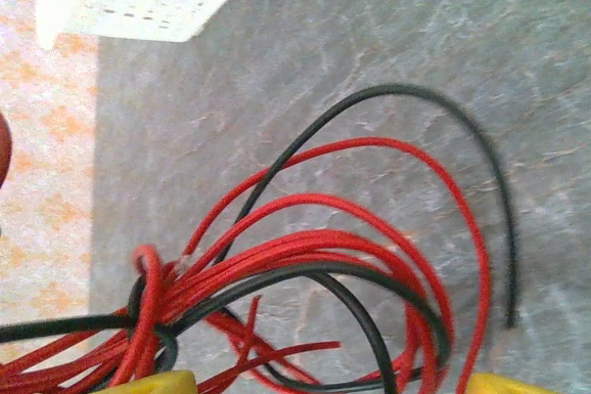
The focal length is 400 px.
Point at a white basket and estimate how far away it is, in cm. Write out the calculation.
Location: (165, 19)
Endpoints: (36, 24), (205, 24)
Apparent span = 205 − 36 = 169 px
Real span ≈ 12.2 cm
Distance from the camera = focal length × real span ÷ apparent span = 400 × 12.2 ÷ 169 = 28.9 cm
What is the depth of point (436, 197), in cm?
16.5
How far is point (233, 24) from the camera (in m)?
0.30
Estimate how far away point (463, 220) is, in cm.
15.5
